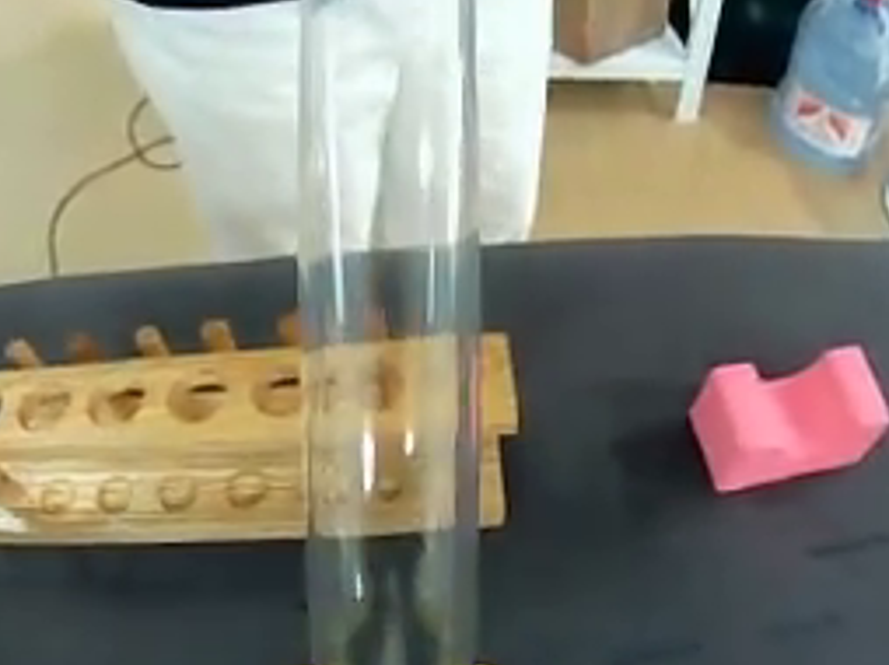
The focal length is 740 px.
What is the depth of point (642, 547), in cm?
29.4
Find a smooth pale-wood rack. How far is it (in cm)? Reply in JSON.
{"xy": [155, 449], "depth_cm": 23.4}
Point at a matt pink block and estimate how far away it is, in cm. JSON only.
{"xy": [806, 425], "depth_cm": 29.5}
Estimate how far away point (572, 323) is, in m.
0.354
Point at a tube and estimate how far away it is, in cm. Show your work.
Pixel: (386, 50)
Edge pixels: (309, 502), (477, 502)
Size in pixels = 477 - 309 = 168 px
Actual size ~ 2.3 cm
Distance from the camera = focal length * actual size / size in pixels = 740 * 2.3 / 168 = 10.1 cm
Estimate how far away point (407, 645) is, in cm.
9.3
